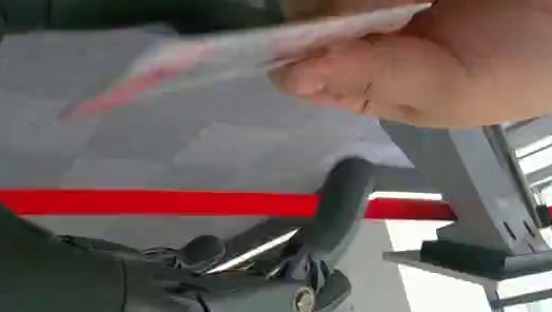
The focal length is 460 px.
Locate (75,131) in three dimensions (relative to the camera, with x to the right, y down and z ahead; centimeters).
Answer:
(-92.5, -11.4, 208.7)

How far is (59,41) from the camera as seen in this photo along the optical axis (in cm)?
156.0

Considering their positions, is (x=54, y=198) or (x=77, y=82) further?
(x=77, y=82)

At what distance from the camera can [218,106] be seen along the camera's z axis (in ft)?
7.042

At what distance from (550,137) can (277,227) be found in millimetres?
2171

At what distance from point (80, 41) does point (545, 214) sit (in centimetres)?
162.3

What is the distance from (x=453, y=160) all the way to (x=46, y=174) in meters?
2.075

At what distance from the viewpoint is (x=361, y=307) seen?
319.9 cm

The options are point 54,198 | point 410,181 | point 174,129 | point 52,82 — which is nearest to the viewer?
point 54,198

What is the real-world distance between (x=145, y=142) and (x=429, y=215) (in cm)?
159.3

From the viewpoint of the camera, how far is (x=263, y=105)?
7.323ft

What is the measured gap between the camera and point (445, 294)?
10.486 ft

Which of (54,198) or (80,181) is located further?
(80,181)

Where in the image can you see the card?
(247, 59)

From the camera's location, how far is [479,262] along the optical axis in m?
1.044

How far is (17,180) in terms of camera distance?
7.848ft

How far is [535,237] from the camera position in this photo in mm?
1143

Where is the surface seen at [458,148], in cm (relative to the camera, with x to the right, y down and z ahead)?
(47.1, -2.0, 117.7)
